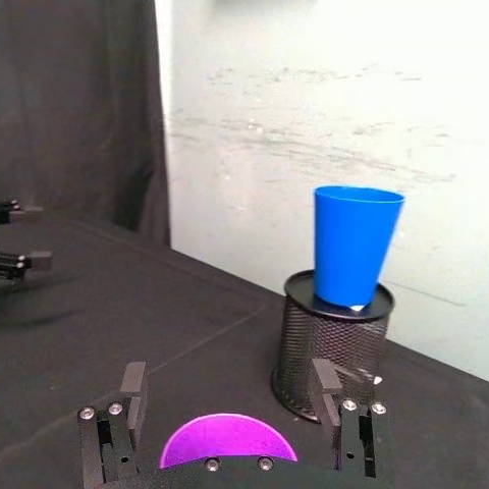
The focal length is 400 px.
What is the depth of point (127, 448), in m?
0.123
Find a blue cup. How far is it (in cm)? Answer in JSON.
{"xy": [357, 218], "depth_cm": 27.2}
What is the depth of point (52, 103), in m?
0.850
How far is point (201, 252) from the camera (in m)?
1.077
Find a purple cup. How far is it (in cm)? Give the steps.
Location: (214, 435)
Edge pixels: (167, 442), (283, 436)
Span in the image = sqrt((283 - 167)**2 + (442 - 436)**2) = 116 px
Real span ~ 5.8 cm
Distance from the camera = focal length * real span / span in the image = 400 * 5.8 / 116 = 20.0 cm
